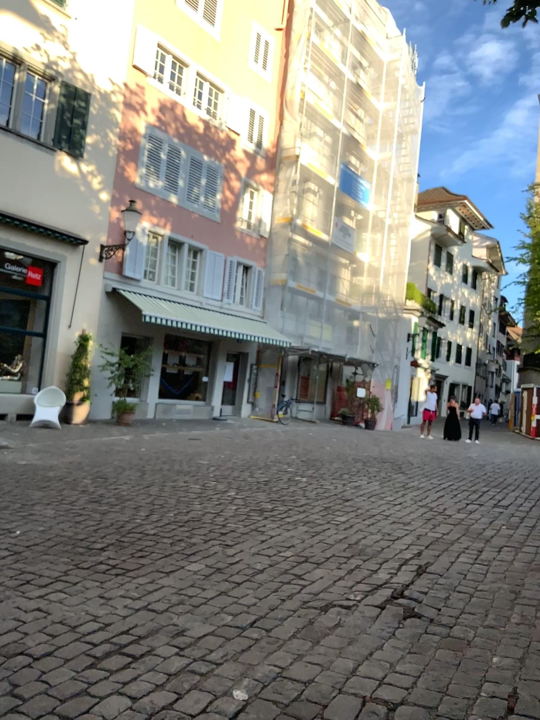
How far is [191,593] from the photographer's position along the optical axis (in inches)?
138

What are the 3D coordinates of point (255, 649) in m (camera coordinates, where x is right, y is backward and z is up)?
(-0.06, -2.79, -1.38)

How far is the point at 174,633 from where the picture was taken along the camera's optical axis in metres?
2.95

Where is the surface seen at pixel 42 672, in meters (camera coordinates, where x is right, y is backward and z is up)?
(-0.96, -2.54, -1.35)

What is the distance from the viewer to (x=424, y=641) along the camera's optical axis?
9.60ft

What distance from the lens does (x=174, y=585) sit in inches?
143

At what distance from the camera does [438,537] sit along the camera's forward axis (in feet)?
15.9

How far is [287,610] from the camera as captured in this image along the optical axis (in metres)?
3.27

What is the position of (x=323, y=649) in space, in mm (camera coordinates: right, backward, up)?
(254, -2805, -1385)

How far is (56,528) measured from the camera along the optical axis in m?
4.81

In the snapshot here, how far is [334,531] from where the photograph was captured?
497 cm

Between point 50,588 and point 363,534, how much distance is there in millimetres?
2464

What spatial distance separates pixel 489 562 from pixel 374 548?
2.66 feet

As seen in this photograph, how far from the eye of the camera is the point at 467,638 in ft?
9.77
